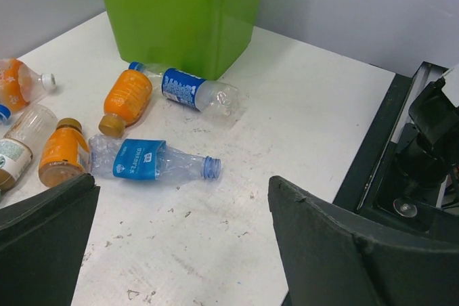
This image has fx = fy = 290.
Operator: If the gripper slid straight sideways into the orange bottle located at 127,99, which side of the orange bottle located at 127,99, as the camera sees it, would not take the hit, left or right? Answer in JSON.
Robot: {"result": "left"}
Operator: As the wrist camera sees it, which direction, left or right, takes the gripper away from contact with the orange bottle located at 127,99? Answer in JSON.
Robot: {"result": "right"}
